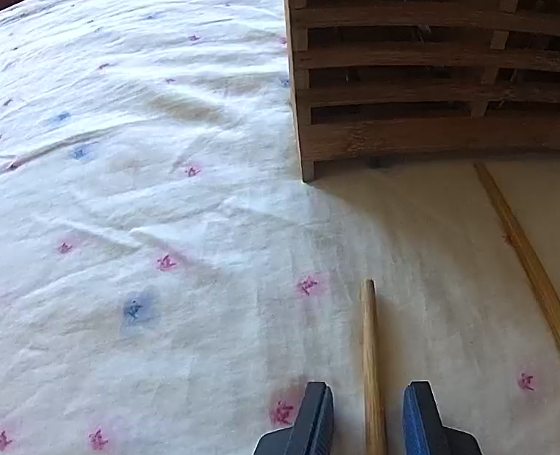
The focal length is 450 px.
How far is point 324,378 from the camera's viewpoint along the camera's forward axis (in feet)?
0.419

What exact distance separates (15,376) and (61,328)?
0.025 meters

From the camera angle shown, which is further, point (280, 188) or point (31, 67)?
point (31, 67)

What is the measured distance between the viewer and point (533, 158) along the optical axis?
181 millimetres

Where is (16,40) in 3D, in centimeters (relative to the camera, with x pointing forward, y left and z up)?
(32.4, 23.5, 16.6)

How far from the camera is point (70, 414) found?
4.95 inches

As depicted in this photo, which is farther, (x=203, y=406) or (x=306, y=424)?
(x=203, y=406)

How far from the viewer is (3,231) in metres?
0.179

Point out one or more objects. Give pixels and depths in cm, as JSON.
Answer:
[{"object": "white floral cloth", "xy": [54, 240], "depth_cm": 17.2}, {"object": "slatted wooden utensil holder", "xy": [458, 42], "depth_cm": 13.7}]

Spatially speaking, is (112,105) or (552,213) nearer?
(552,213)

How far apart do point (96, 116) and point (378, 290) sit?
0.566ft

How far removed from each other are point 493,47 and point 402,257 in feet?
0.269

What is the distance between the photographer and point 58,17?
338 millimetres

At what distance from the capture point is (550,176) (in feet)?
0.571

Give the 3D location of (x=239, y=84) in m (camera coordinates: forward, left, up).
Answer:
(0.228, 0.023, 0.074)

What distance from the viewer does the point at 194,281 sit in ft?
0.503

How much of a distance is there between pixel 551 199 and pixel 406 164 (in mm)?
64

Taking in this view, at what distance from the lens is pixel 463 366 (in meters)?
0.125
